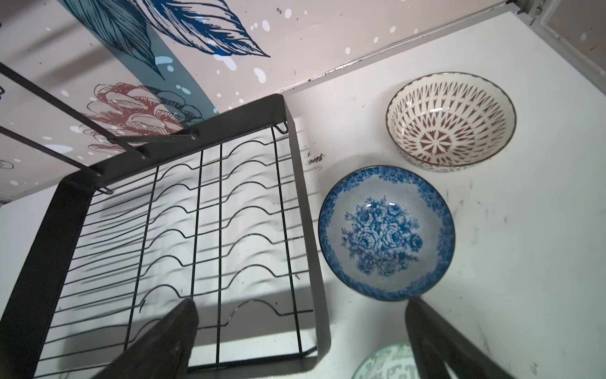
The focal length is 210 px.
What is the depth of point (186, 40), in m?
0.337
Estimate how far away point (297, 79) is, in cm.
41.3
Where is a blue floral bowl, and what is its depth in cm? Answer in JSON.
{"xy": [387, 233], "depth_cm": 23.7}
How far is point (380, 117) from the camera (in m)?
0.310
